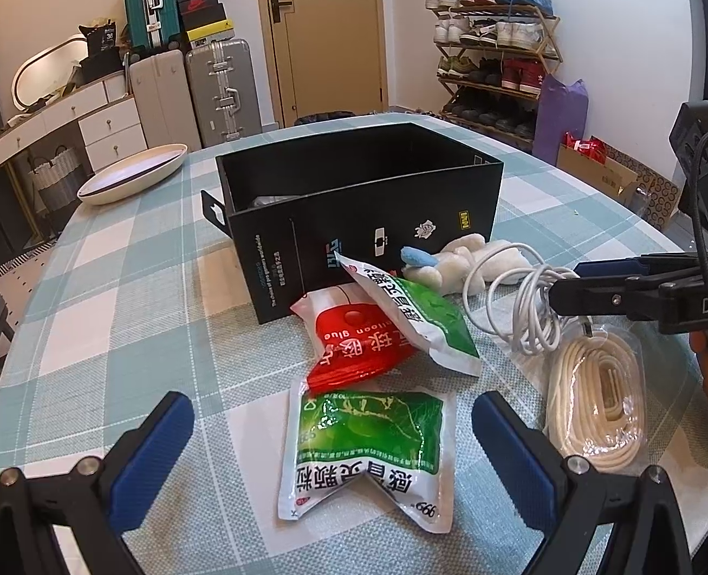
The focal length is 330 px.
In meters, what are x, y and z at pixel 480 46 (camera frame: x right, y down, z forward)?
(0.620, -1.143, 1.193)

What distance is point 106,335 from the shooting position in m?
0.187

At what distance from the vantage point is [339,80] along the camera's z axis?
2167 millimetres

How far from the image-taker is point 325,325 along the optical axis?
0.523ft

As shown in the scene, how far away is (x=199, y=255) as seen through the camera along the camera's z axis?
0.845ft

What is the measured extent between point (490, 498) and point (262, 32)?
2.490m

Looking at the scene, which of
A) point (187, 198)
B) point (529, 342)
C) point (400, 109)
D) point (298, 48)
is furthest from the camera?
point (400, 109)

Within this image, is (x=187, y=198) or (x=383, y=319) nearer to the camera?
(x=383, y=319)

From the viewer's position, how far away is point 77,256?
27.8 cm

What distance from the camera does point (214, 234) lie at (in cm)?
28.3

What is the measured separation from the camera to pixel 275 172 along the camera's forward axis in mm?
256

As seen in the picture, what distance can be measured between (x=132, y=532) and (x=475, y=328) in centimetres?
21.3

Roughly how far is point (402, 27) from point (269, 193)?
2521 mm

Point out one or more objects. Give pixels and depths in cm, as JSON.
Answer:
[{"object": "red pouch", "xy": [358, 344], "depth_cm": 15.0}, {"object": "shoe rack", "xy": [499, 62], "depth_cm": 126.3}, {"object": "open black box", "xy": [363, 219], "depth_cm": 18.0}, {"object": "white oval plate", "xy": [133, 181], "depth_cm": 36.2}]

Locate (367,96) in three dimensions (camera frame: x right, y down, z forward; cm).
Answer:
(12.7, -152.6, 234.3)

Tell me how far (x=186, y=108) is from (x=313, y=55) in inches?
42.21

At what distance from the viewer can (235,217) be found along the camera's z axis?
149mm

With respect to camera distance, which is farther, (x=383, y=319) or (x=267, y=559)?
(x=383, y=319)
